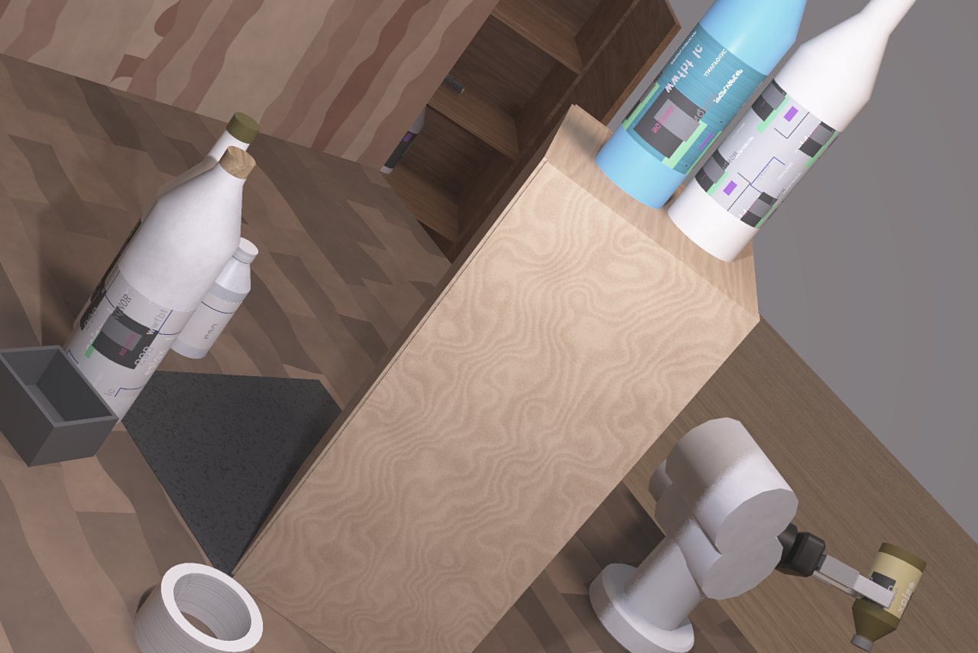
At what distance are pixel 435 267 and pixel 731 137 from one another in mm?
1101

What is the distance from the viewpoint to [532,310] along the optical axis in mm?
1196

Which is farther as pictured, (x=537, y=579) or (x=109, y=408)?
(x=537, y=579)

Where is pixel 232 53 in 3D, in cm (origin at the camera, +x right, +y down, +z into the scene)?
(-39.2, -41.6, 214.2)

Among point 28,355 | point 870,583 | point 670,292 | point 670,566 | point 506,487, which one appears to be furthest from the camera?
point 870,583

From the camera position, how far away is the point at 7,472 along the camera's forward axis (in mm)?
1259

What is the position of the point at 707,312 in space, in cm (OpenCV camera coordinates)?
(18.3, -1.2, 117.4)

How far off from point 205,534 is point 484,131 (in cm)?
180.2

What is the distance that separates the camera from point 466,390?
123.1cm

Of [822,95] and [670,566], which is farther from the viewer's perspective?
[670,566]

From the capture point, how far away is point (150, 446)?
4.660ft

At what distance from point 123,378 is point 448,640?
0.404 m

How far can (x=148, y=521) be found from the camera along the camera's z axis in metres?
1.327

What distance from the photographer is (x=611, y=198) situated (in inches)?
46.79

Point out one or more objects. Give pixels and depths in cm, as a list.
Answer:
- bin (57, 399): 136.7 cm
- bottle (160, 281): 131.6 cm

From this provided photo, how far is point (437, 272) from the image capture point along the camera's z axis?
2.278m

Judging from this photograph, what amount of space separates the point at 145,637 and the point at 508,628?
0.499 meters

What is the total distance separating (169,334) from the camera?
1358 millimetres
